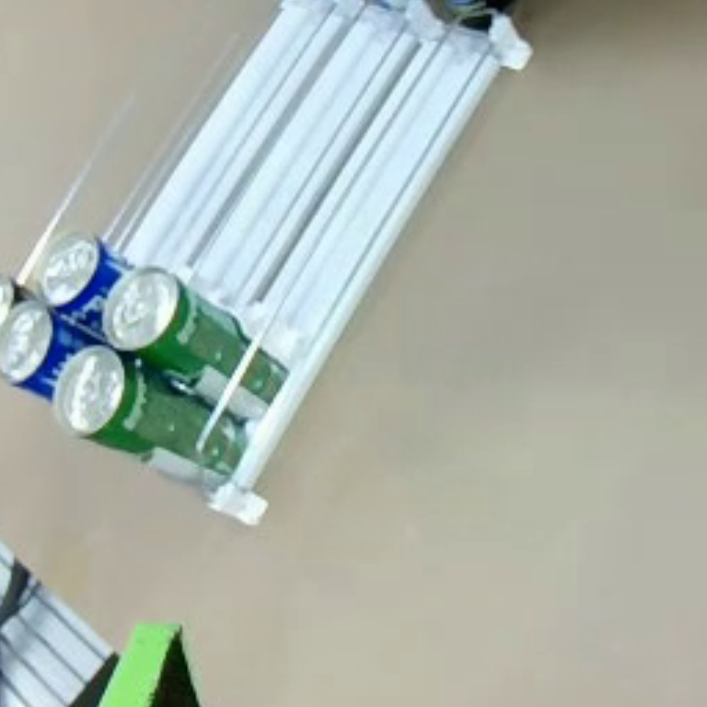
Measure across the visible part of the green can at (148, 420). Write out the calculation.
Physical size ~ 4.5 cm
Edge pixels: (132, 454), (167, 384)
Size in pixels = sqrt((167 - 132)**2 + (454 - 384)**2) = 78 px
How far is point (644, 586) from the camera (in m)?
0.536
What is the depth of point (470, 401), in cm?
61.1
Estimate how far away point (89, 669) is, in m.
0.796
